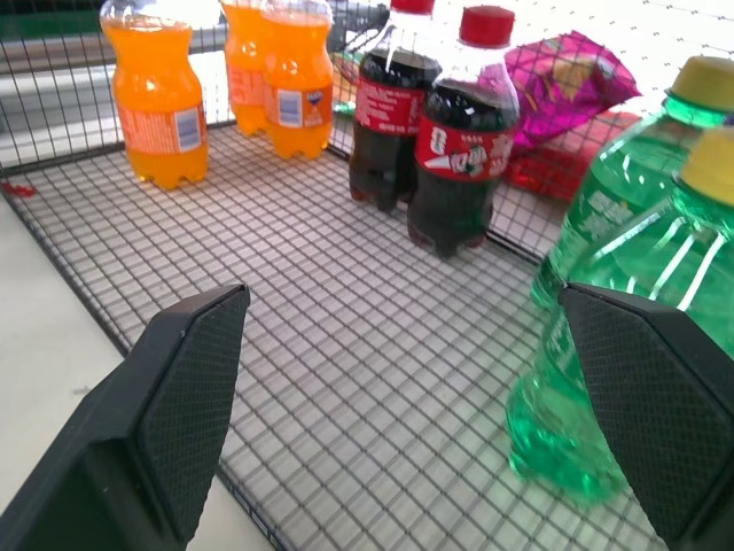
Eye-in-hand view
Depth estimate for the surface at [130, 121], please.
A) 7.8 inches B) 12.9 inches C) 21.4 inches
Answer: B
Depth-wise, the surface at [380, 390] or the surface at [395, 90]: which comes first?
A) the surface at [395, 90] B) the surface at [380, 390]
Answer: B
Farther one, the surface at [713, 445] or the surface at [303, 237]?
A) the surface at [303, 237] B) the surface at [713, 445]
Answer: A
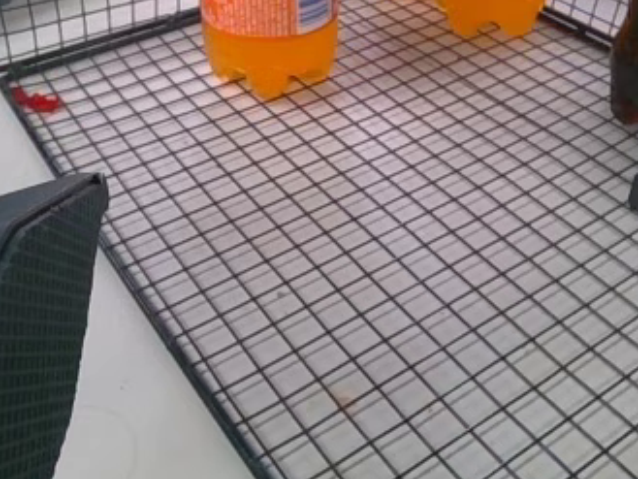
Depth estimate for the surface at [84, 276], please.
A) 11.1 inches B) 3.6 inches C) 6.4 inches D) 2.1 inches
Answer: B
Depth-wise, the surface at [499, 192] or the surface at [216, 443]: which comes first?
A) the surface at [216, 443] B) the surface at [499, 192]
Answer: A
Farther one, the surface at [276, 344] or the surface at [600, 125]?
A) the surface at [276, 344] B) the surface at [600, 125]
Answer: B
